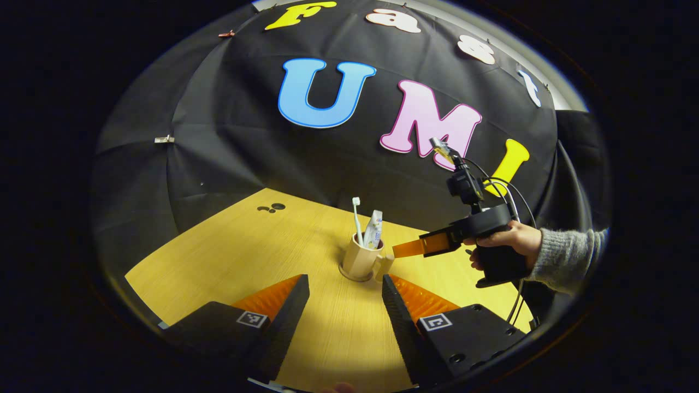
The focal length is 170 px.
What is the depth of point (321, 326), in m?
0.234
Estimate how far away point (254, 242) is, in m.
0.409
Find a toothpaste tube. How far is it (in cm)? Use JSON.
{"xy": [372, 233], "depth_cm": 39.3}
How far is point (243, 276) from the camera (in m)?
0.292
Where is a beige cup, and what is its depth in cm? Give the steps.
Position in the image: (360, 257)
Edge pixels: (345, 251), (374, 263)
Size in pixels = √((374 - 345)² + (263 - 251)²) = 31 px
Real size ≈ 7.4 cm
Depth = focal length · real size / size in pixels = 170 · 7.4 / 31 = 40.6 cm
